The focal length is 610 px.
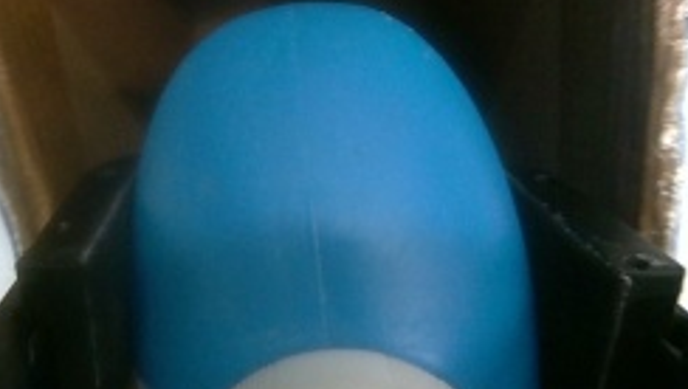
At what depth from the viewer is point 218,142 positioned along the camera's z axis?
0.083 meters

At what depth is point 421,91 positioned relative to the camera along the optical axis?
0.090m

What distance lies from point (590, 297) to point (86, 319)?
0.205ft

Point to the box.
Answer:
(565, 12)

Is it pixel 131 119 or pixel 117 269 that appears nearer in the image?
pixel 117 269

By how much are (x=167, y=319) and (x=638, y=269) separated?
0.191 feet

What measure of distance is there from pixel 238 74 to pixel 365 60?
1.8 centimetres

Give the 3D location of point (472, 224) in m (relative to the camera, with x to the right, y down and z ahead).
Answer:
(0.016, 0.004, 0.084)

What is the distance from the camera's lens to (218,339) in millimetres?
75

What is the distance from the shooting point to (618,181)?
8.4 cm

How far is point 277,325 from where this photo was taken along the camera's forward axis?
0.074m

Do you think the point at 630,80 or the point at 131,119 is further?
the point at 131,119

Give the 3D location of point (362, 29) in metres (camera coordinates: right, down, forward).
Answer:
(0.002, -0.025, 0.093)

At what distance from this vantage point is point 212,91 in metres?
0.087

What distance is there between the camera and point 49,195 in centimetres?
8.0

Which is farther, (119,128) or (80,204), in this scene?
(119,128)

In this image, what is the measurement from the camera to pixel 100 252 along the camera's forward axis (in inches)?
2.88
